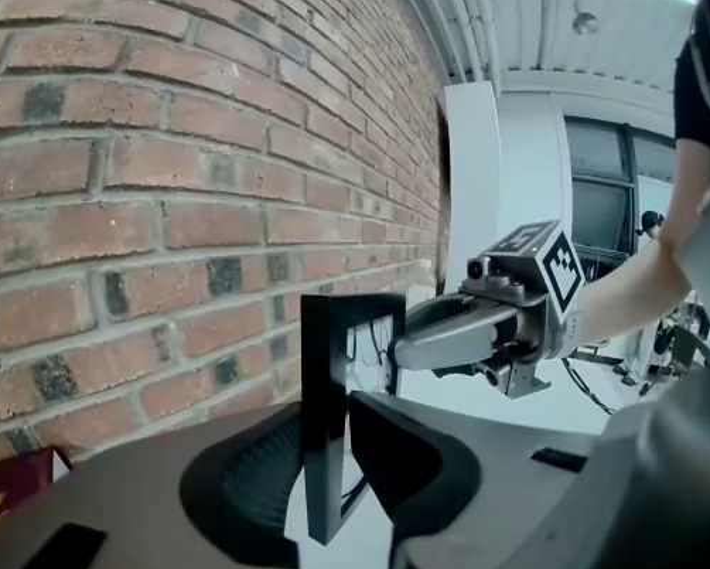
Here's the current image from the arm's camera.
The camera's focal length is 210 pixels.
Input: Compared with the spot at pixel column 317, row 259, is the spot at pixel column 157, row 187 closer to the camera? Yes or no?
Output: yes
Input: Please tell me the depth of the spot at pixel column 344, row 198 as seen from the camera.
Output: Depth: 38.5 cm.
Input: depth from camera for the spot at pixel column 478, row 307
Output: The camera is 17.2 cm from the spot at pixel column 478, row 307.
